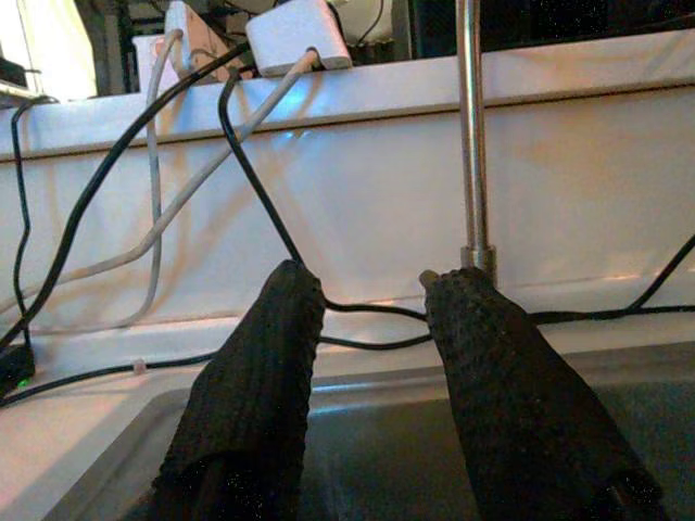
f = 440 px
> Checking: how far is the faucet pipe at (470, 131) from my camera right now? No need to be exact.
About 12 in
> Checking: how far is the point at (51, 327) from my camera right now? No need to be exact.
About 16 in
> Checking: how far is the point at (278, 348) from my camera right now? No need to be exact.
About 3 in
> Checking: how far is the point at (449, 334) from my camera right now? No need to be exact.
About 4 in
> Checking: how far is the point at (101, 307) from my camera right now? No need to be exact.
About 16 in
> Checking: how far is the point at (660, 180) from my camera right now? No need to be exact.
About 15 in
